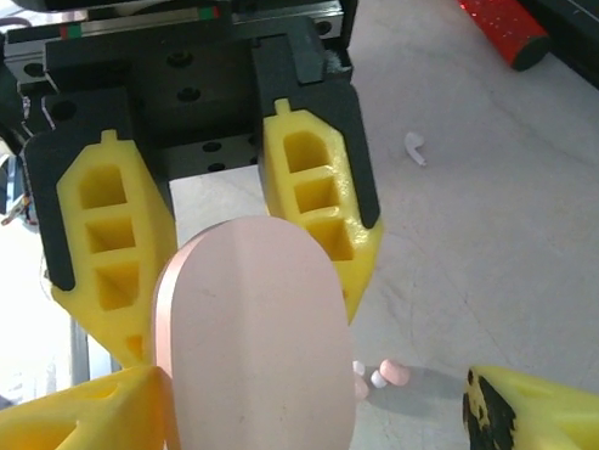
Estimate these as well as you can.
How far away from the viewer does the small white bud at column 414, row 148 sit?
I'd estimate 42 cm.

For this image, determine the depth of the point at column 362, row 322.
I'd estimate 37 cm.

What is the distance between the camera and the point at column 412, row 365?
35 cm.

nearer the camera? the point at column 85, row 427 or the point at column 224, row 27
The closer one is the point at column 85, row 427.

is the point at column 446, row 197 nearer to camera compared to the point at column 43, row 144
(yes/no)
no

